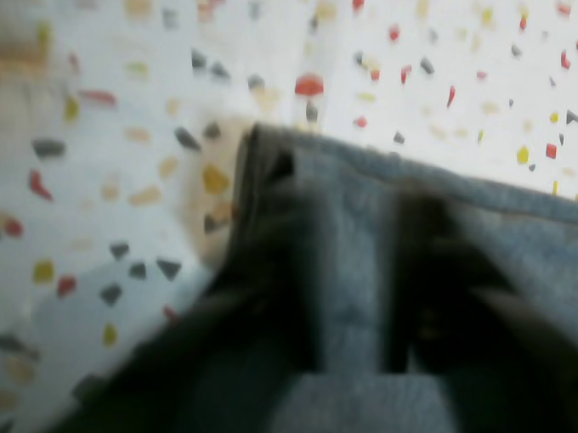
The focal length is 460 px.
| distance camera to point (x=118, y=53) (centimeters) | 22 |
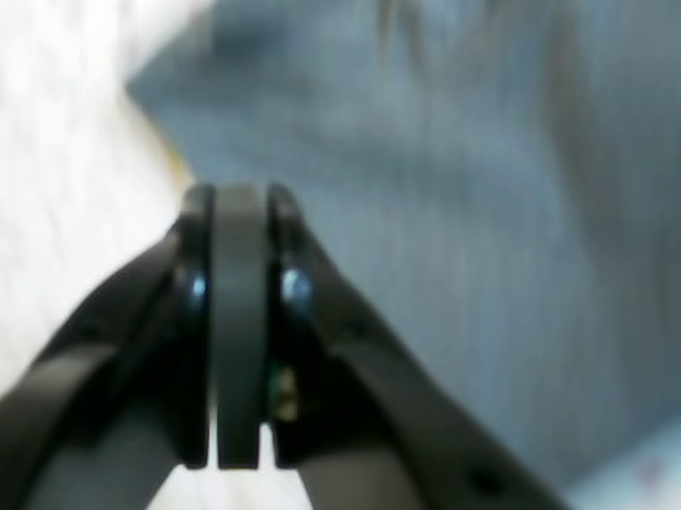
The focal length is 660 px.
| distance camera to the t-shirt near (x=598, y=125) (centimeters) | 24 |
